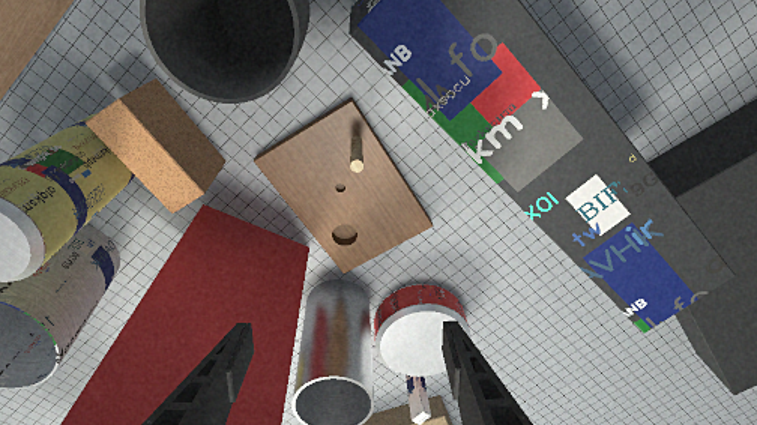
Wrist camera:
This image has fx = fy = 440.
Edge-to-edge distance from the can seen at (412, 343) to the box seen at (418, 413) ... 0.017 meters
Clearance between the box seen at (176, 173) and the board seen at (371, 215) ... 0.024 meters
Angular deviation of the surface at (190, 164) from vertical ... 1 deg
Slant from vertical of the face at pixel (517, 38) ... 90 deg
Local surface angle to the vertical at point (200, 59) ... 2 deg
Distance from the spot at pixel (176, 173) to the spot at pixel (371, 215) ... 0.148 meters
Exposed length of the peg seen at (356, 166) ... 0.046 meters
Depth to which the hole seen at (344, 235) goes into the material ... 0.011 meters
